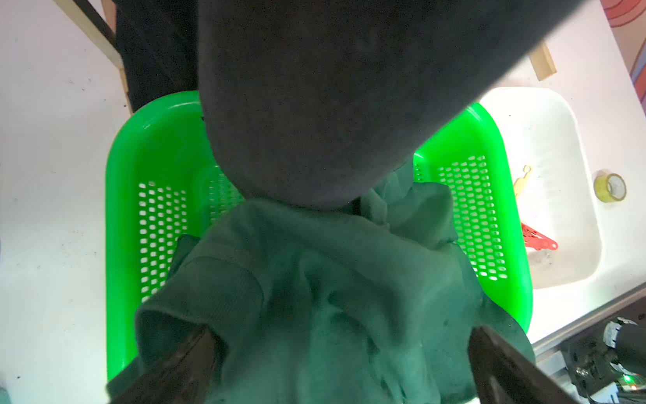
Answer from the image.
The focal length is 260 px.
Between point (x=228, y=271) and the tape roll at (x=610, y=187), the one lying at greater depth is the tape roll at (x=610, y=187).
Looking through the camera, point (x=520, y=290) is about 26.0 centimeters away.
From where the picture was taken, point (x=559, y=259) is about 35.5 centimeters away.
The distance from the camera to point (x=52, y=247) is 28.7 centimeters.
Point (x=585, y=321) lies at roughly 37.4 centimeters from the camera.
